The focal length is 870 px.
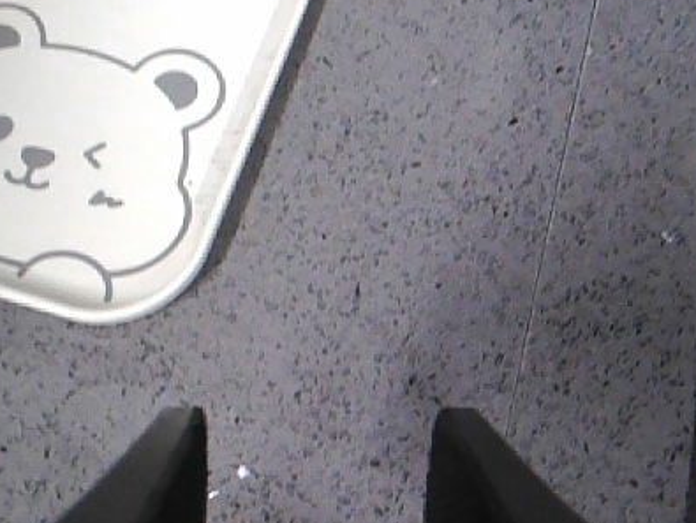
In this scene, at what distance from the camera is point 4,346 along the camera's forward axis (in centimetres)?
26.8

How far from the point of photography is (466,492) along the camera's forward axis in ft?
0.330

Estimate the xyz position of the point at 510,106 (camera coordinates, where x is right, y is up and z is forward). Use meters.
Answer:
(0.057, 0.055, 0.309)

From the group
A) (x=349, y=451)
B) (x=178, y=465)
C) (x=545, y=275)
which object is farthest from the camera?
(x=545, y=275)

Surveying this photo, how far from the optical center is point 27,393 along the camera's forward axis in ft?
0.859

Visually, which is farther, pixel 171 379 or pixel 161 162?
pixel 161 162

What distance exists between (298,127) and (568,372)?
12.2 centimetres

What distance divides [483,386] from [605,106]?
0.113 m

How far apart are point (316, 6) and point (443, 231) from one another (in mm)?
104

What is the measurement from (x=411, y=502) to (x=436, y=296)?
6.5 centimetres

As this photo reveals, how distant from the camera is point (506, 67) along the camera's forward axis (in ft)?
1.037

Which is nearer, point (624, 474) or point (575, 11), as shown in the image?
point (624, 474)

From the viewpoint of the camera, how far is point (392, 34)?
12.66 inches

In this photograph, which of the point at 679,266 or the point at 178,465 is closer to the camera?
the point at 178,465

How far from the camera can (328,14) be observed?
12.77 inches

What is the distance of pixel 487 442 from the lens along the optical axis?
4.16 inches

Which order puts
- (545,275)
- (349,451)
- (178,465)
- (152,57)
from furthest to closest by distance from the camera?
(152,57) → (545,275) → (349,451) → (178,465)

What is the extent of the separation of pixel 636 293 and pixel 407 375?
0.078m

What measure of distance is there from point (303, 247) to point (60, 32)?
12.3 centimetres

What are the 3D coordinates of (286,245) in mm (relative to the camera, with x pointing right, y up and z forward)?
(-20, 5, 285)

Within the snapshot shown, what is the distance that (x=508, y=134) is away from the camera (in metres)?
0.304

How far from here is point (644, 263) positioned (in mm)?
285

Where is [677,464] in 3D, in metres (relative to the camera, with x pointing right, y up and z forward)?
(0.095, -0.059, 0.259)
